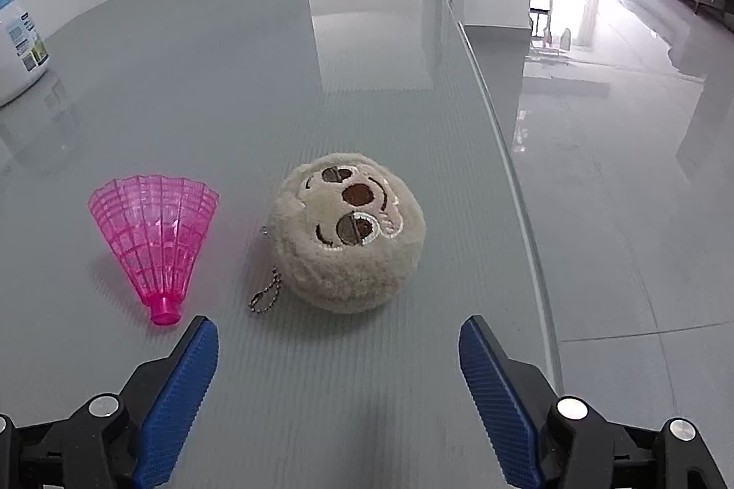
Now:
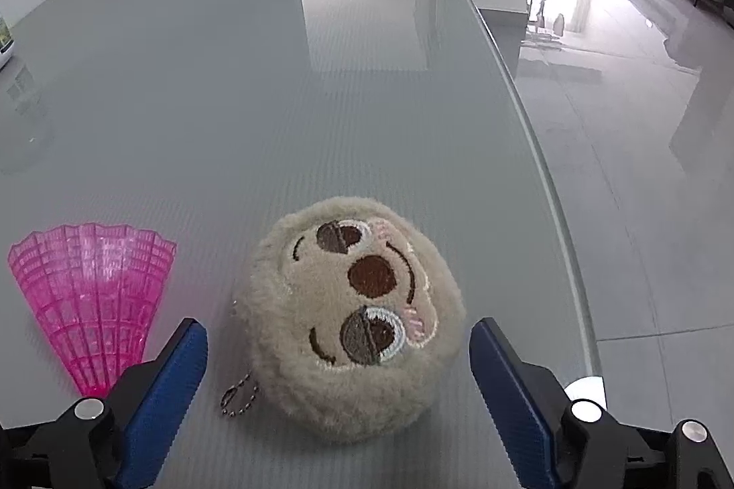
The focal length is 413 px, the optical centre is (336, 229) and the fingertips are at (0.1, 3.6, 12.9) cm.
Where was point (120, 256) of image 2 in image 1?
[179, 199]
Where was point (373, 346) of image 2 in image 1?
[357, 235]
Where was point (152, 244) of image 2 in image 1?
[202, 192]
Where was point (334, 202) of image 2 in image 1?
[334, 156]
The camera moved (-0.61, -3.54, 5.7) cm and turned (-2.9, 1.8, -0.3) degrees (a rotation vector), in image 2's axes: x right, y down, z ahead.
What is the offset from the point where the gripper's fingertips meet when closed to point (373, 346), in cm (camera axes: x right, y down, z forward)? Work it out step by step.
Match in image 1: (357, 235)
Lens distortion: small
Without the rotation = (357, 235) rotated by (2.9, -1.8, 0.3) degrees = (344, 214)
Shift in y = 214 - 346 = -132 px
Pixels from centre = 214 - 229 = -15 px
Depth = (focal length · move down - pixels from centre · move ahead) / shift = (413 · (-3.54) - (-15) · 5.7) / (-132) = (-1462.02 - (-85.5)) / (-132) = -1376.52 / (-132) = 10.4 cm
Right of the camera ≈ 0.9 cm
Down from the camera ≈ 3.1 cm
From the fingertips = (right, down, depth) - fingertips = (0.9, 3.1, 10.4) - (0.1, 3.6, 12.9) = (0.8, -0.5, -2.5) cm
Between the fingers? maybe
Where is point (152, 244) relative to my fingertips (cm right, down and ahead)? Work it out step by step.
Match in image 1: (202, 192)
Lens distortion: small
Without the rotation = (202, 192) rotated by (2.9, -1.8, 0.3) degrees = (187, 170)
Shift in y = 170 - 244 = -74 px
Pixels from centre = 170 - 229 = -59 px
Depth = (focal length · move down - pixels from centre · move ahead) / shift = (413 · (-3.54) - (-59) · 5.7) / (-74) = (-1462.02 - (-336.3)) / (-74) = -1125.72 / (-74) = 15.2 cm
Right of the camera ≈ -7.3 cm
Down from the camera ≈ 0.6 cm
From the fingertips = (right, down, depth) - fingertips = (-7.3, 0.6, 15.2) - (0.1, 3.6, 12.9) = (-7.4, -3.0, 2.3) cm
Between the fingers? no
